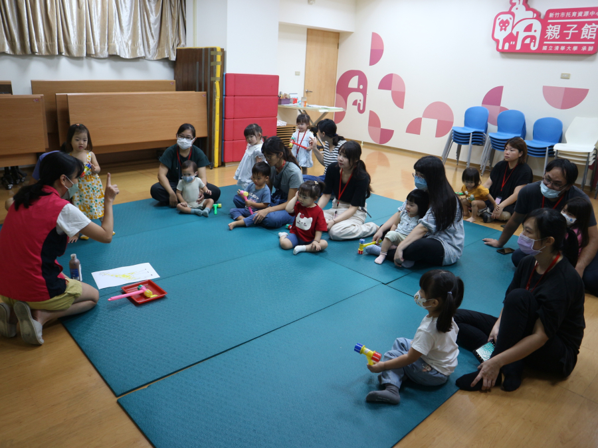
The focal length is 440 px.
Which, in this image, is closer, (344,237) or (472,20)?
(344,237)

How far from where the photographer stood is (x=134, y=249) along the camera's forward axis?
3.70m

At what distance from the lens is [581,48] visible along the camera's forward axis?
6.35m

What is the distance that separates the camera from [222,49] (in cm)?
639

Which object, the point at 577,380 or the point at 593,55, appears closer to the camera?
the point at 577,380

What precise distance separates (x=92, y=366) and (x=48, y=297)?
1.59 feet

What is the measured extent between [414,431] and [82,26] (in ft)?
21.2

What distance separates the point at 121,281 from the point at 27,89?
166 inches

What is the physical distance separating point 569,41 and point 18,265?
745 cm

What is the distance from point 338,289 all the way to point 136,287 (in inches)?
55.9

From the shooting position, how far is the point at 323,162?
5.65 metres

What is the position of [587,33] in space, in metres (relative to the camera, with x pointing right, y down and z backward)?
(4.13, -2.74, -6.30)

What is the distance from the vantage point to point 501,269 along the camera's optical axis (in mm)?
3727

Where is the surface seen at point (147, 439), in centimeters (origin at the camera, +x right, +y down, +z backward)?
(-64, 91, -185)

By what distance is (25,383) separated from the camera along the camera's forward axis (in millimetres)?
2137

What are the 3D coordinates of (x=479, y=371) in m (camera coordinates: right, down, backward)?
(0.93, 0.76, -2.26)

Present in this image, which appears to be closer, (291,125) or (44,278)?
(44,278)

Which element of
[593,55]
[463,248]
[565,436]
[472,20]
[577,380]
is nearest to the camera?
[565,436]

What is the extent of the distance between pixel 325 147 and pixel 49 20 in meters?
3.95

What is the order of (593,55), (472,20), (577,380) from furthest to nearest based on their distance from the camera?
(472,20)
(593,55)
(577,380)

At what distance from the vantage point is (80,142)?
12.9 feet

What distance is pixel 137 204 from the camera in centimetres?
493

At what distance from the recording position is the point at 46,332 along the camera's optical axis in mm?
2561
